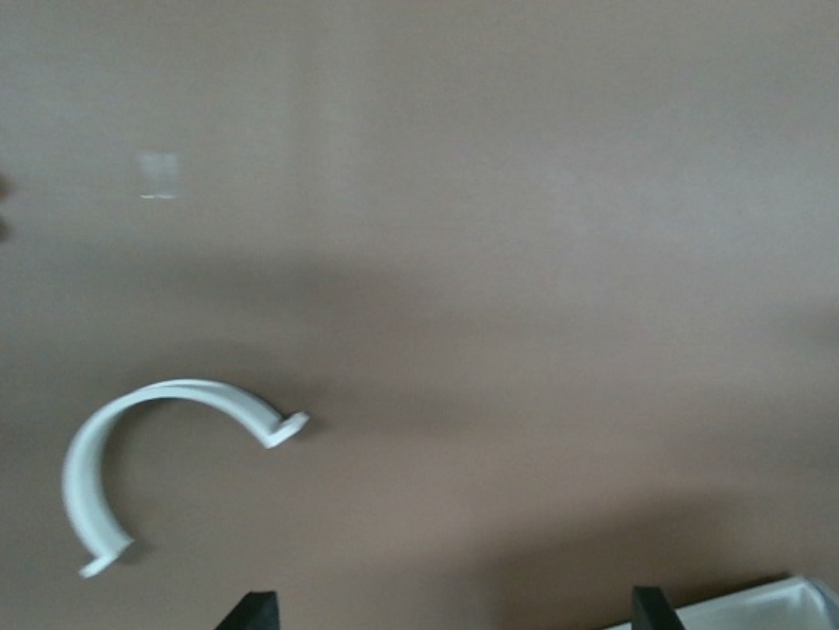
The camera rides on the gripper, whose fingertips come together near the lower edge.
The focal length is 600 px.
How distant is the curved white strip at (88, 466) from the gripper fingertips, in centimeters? From the fingertips, the distance to the curved white strip at (88, 466) comes to 39.4 cm.
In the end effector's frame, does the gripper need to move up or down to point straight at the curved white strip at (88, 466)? For pointing at the curved white strip at (88, 466), the required vertical shift in gripper coordinates is down.
